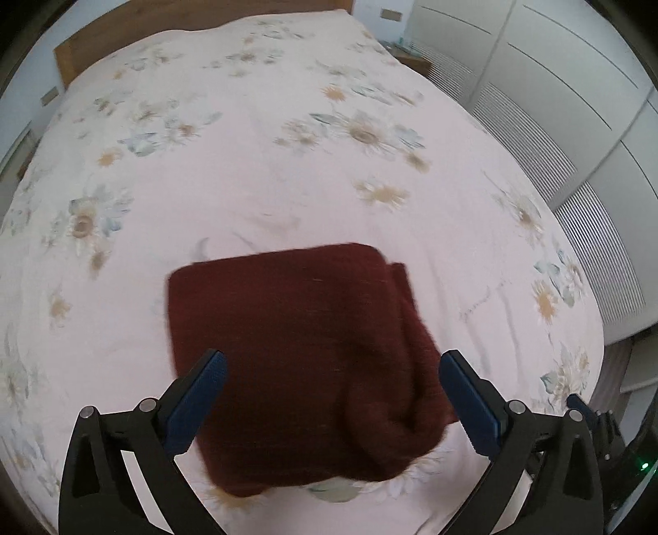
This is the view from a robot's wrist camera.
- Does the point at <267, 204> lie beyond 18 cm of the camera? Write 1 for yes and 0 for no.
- 1
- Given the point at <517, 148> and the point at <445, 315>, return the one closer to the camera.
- The point at <445, 315>
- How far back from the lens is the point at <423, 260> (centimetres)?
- 31.9 cm
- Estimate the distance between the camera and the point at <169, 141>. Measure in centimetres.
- 37.5 cm
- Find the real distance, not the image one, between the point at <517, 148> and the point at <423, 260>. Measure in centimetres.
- 125.4 cm
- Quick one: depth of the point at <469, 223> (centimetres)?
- 36.1 cm
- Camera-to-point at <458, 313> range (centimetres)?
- 29.6 cm
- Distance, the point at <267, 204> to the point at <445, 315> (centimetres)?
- 27.3 cm
